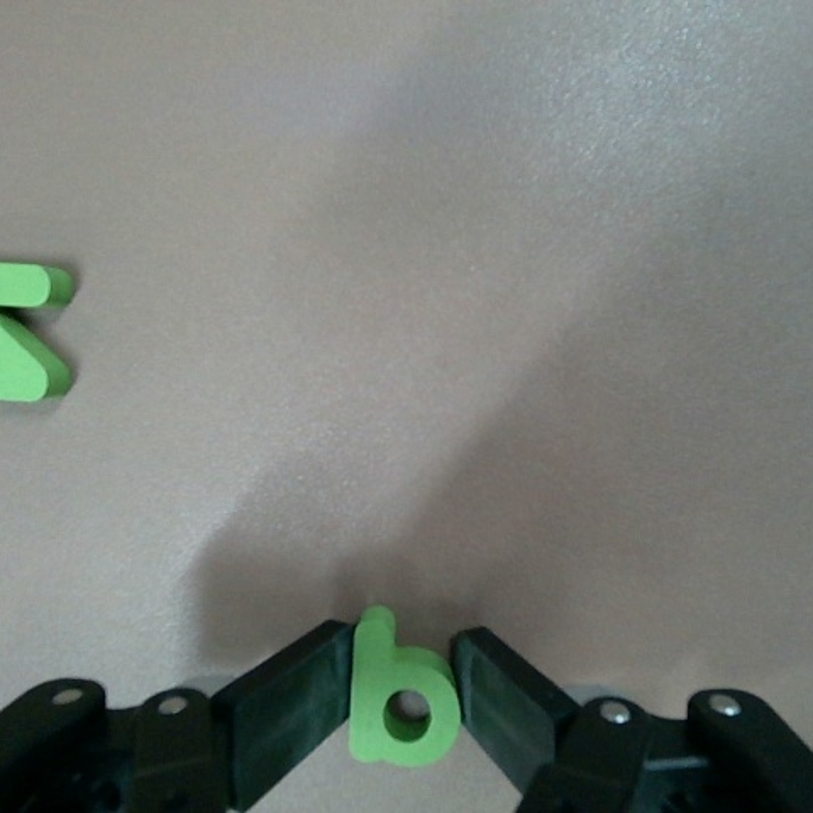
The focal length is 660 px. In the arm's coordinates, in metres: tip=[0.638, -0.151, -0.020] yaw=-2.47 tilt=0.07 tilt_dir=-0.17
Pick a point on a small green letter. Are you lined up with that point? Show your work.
Small green letter: at (398, 720)
Spot straight below the gripper: (407, 661)
Error right in the picture ≈ 0.000 m
Error up in the picture ≈ -0.006 m
Picture right, in the arm's axes = (cos(yaw), sin(yaw)) = (cos(-2.47), sin(-2.47)) = (-0.783, -0.622)
Picture up, in the arm's axes = (-sin(yaw), cos(yaw)) = (0.622, -0.783)
Move = error right * picture right + error up * picture up = 0.000 * (-0.783, -0.622) + (-0.006) * (0.622, -0.783) = (-0.004, 0.005) m
Goal = tip + move = (0.638, -0.151) + (-0.004, 0.005) = (0.634, -0.146) m
Distance to move = sqrt((-0.004)^2 + 0.005^2) = 0.006 m
Lined up (within 0.02 m)? 0.006 < 0.02, so yes
